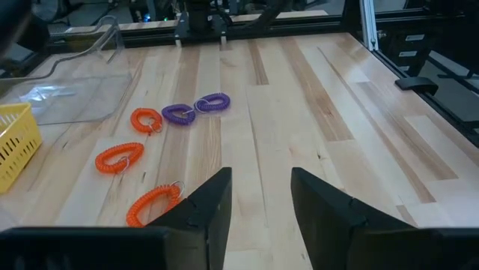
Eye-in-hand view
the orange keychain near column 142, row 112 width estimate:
0.049 meters
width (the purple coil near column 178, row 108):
0.050 meters
